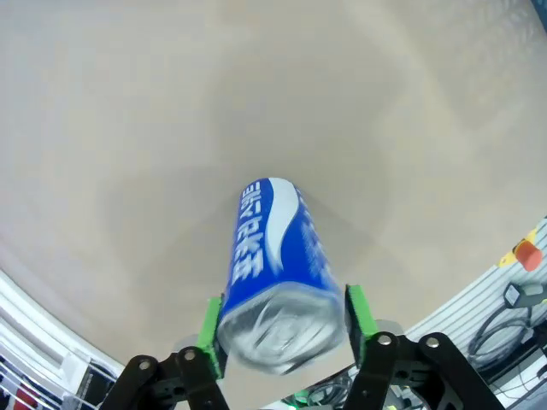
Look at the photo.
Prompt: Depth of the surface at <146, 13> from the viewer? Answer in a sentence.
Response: The picture puts the surface at <146, 13> at a depth of 164 mm.

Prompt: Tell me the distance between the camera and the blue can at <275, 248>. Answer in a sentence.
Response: The range from the camera to the blue can at <275, 248> is 132 mm.

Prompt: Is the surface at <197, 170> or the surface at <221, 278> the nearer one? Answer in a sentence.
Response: Weighing the surface at <197, 170> against the surface at <221, 278> for camera distance, the nearer is the surface at <197, 170>.

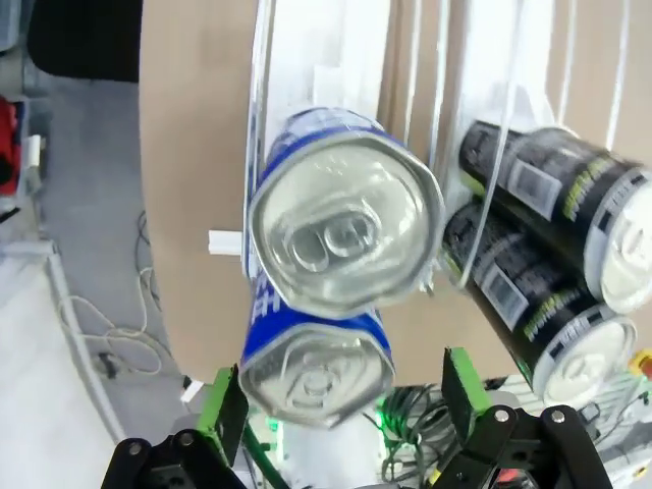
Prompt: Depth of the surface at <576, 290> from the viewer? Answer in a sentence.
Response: The picture puts the surface at <576, 290> at a depth of 135 mm.

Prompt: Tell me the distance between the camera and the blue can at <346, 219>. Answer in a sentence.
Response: The range from the camera to the blue can at <346, 219> is 92 mm.

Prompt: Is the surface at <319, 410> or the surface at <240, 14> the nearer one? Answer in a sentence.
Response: Weighing the surface at <319, 410> against the surface at <240, 14> for camera distance, the nearer is the surface at <319, 410>.

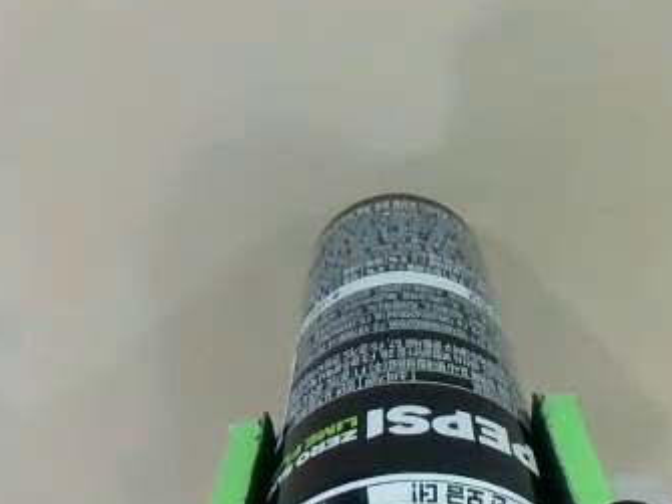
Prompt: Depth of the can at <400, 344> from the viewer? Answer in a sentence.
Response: The picture puts the can at <400, 344> at a depth of 142 mm.

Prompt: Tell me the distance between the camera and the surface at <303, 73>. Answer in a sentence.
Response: The range from the camera to the surface at <303, 73> is 244 mm.

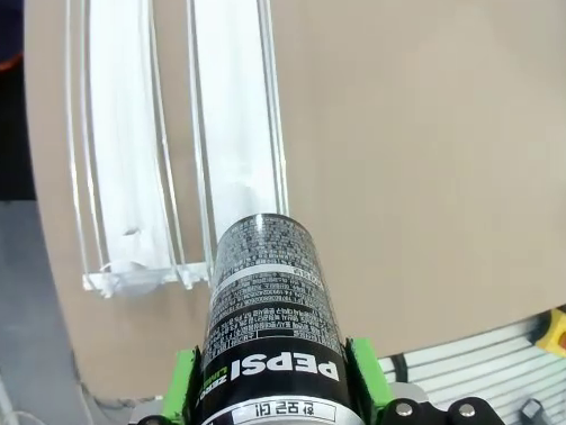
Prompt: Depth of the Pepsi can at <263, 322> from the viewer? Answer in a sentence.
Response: The picture puts the Pepsi can at <263, 322> at a depth of 130 mm.

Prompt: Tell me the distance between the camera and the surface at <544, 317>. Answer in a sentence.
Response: The range from the camera to the surface at <544, 317> is 649 mm.

